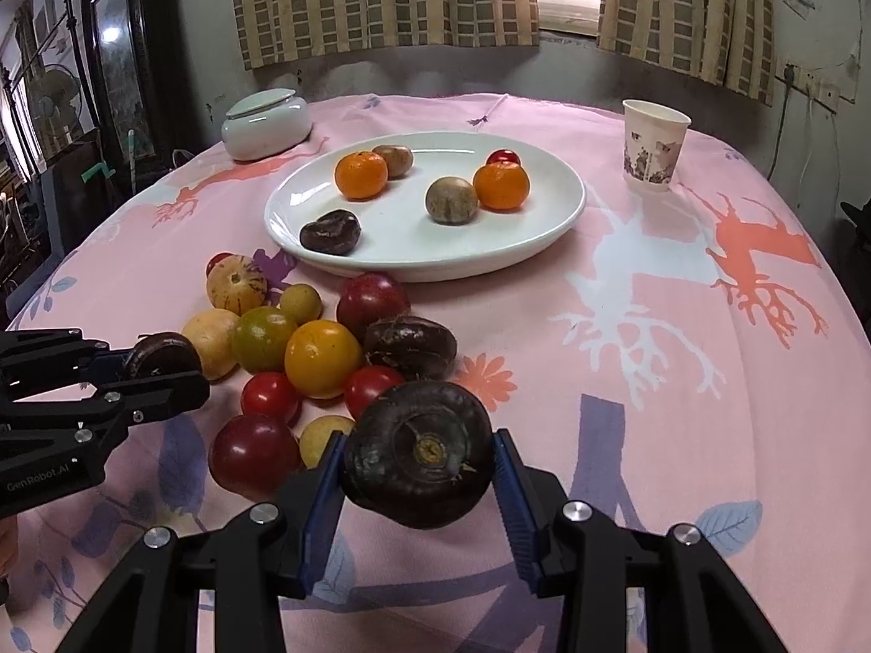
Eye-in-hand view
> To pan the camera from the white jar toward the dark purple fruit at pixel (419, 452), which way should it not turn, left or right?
left
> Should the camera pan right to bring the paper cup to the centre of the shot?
yes
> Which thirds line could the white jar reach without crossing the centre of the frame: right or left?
left
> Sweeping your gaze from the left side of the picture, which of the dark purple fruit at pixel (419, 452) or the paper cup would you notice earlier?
the dark purple fruit
